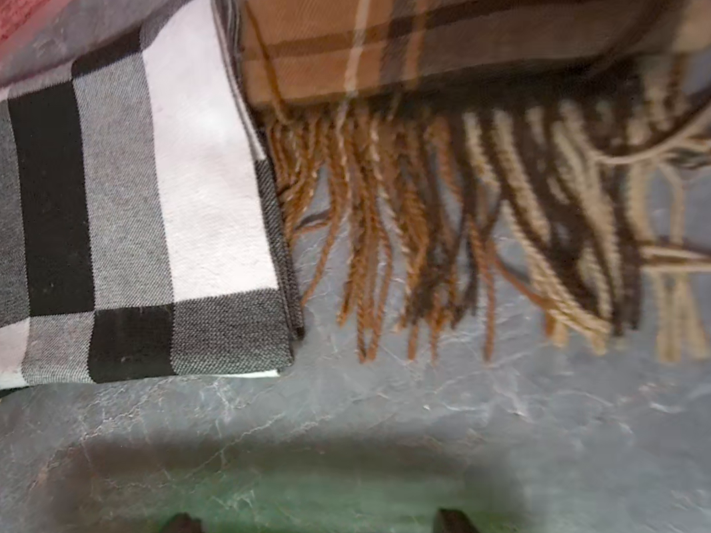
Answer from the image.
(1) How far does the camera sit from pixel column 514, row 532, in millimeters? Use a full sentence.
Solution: Pixel column 514, row 532 lies at roughly 242 mm from the camera.
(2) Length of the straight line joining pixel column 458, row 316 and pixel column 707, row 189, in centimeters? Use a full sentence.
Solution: The vector from pixel column 458, row 316 to pixel column 707, row 189 has a length of 12.1 cm.
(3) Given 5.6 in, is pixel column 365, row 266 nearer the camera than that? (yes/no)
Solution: no
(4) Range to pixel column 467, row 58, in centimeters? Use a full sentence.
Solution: The distance from the camera to pixel column 467, row 58 is 22.8 cm.
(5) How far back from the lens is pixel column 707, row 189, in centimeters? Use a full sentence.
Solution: The camera is separated from pixel column 707, row 189 by 22.1 cm.
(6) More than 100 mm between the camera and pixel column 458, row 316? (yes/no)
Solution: yes
